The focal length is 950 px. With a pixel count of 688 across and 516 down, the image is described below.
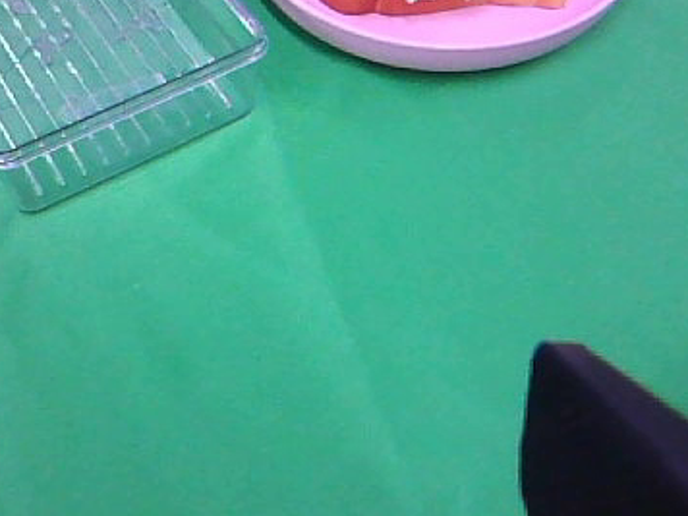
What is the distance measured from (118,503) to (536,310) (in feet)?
0.600

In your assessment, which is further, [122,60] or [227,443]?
[122,60]

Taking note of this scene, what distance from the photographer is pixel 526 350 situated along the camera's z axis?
15.66 inches

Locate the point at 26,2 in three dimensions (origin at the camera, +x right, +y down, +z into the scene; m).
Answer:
(-0.168, -0.135, 0.483)

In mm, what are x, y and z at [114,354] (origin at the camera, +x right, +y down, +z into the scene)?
(-92, 39, 383)

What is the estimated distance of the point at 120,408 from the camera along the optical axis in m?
0.371

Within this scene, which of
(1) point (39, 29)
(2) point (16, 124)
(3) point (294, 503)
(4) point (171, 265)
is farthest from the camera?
(1) point (39, 29)

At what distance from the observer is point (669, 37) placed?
0.497 metres

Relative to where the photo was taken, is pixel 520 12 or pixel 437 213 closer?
pixel 437 213

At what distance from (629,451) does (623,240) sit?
0.345 meters

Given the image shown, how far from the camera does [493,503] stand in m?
0.365

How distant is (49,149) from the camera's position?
380 mm

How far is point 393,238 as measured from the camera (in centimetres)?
42.1

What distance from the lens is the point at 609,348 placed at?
401 mm

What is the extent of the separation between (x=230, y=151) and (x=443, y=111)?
105 mm

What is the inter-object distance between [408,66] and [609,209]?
11.3 cm

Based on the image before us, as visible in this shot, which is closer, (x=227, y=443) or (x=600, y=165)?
(x=227, y=443)

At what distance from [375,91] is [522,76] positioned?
0.241ft

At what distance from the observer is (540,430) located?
12.0 cm

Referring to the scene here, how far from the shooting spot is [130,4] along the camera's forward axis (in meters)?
0.486

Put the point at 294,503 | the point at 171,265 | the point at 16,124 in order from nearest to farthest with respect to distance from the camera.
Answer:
1. the point at 294,503
2. the point at 171,265
3. the point at 16,124

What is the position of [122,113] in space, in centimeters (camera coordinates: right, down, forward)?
(-9.3, -6.0, 39.0)

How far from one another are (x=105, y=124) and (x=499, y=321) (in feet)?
0.597
